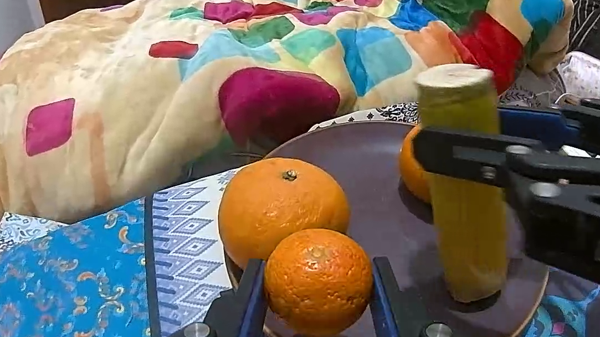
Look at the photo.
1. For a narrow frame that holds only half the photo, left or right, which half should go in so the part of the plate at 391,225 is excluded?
left
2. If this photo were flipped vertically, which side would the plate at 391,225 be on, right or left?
right
